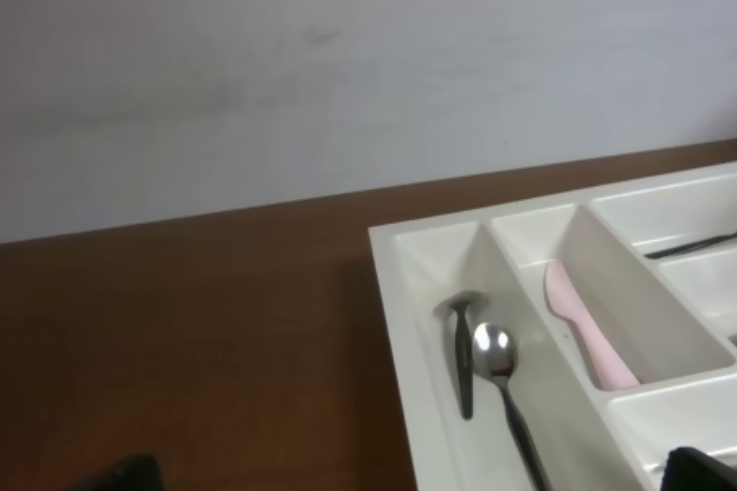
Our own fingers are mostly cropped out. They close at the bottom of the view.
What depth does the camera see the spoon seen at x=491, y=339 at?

about 13.3 in

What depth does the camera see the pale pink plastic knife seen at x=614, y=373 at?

about 12.8 in

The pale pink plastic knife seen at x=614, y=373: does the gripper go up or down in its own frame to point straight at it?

down

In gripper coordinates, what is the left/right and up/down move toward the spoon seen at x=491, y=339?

1.9 in right and 4.1 in down

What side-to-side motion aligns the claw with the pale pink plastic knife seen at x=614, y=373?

4.9 in right

